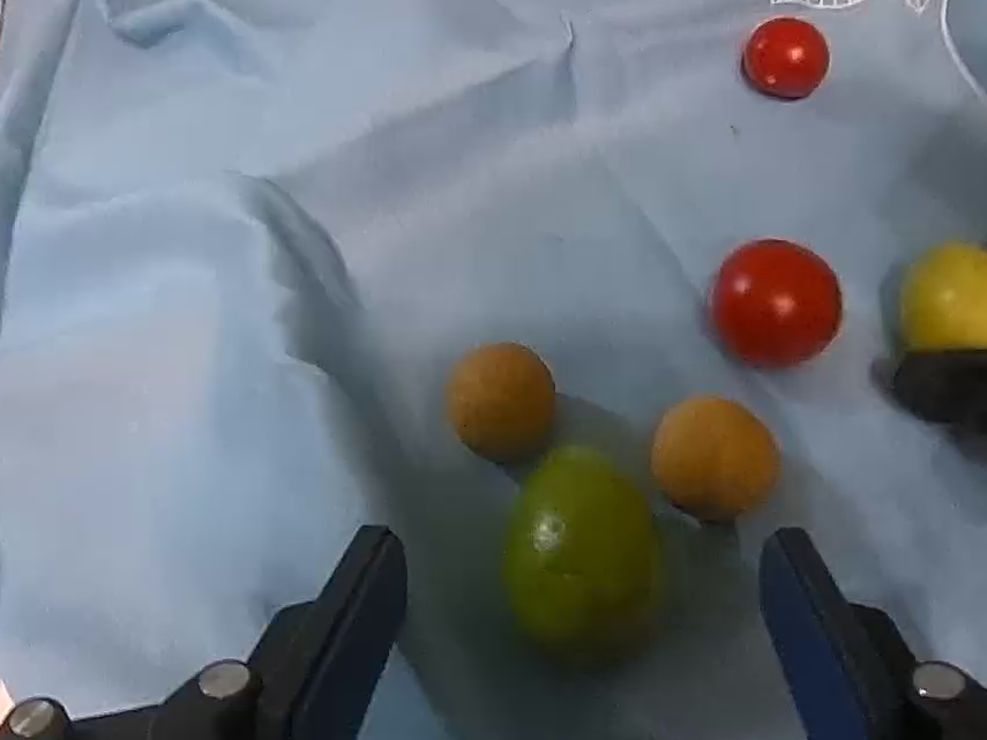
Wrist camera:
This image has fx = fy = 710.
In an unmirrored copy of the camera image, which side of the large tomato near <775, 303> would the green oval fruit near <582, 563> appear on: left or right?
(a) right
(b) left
(b)
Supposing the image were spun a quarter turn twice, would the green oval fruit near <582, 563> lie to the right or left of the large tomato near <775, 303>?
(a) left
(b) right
(b)
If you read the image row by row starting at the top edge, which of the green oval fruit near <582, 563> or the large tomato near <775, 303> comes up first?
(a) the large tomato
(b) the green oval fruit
(a)
